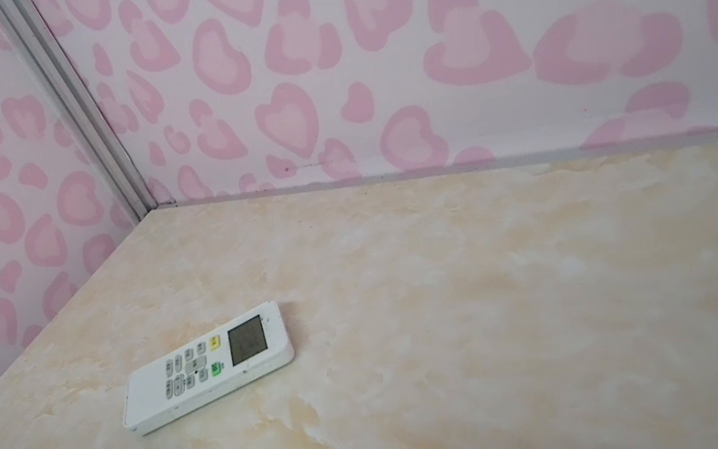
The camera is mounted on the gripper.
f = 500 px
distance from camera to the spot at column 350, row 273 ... 38.1 centimetres
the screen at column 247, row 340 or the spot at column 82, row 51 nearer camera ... the screen at column 247, row 340
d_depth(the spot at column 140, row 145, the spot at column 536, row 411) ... 37.3 centimetres
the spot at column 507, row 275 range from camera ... 33.0 centimetres
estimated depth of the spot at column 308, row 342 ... 33.7 centimetres
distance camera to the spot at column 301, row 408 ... 29.5 centimetres
